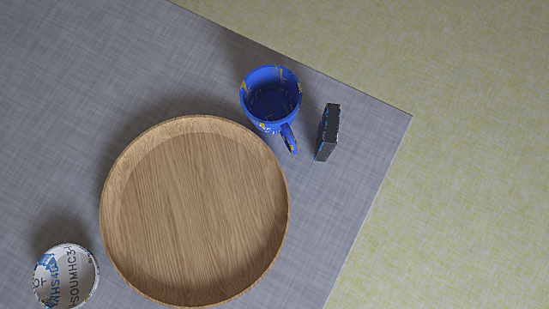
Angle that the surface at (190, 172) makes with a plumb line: 90 deg
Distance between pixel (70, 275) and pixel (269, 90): 14.0 inches
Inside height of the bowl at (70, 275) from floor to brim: 0.7 inches
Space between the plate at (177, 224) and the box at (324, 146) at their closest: 1.7 inches
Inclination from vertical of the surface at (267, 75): 4 deg
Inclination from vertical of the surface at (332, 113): 90 deg
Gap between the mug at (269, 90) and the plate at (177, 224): 0.3 inches
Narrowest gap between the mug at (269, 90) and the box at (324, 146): 0.9 inches
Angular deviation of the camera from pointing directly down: 11 deg
